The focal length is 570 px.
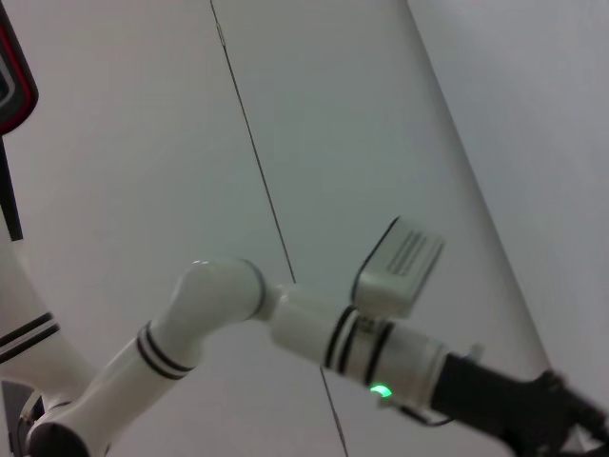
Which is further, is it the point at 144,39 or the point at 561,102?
the point at 144,39

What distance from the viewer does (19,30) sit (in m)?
1.062

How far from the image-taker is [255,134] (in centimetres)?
109.3

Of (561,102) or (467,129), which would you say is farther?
(467,129)

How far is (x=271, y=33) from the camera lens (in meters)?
1.144

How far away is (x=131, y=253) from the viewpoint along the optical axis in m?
0.999

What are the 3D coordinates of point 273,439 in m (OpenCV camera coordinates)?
(-0.063, 0.347, 0.965)

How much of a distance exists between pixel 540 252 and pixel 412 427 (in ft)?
1.215

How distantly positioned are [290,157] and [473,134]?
336 mm

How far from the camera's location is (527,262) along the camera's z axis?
3.172ft

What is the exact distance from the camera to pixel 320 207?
3.549 ft

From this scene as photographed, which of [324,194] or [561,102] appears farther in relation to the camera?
[324,194]

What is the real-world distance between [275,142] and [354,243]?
9.60 inches

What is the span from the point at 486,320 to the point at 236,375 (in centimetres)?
45.8

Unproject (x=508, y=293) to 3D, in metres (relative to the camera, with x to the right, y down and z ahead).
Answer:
(0.359, 0.115, 1.054)

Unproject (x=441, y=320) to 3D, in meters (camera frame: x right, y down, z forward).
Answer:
(0.237, 0.164, 1.055)

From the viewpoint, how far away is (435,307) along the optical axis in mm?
1060

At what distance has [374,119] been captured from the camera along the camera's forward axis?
1.130m

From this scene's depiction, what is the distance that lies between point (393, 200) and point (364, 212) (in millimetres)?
61

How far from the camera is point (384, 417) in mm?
1007

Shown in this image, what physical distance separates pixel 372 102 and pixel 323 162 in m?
0.161
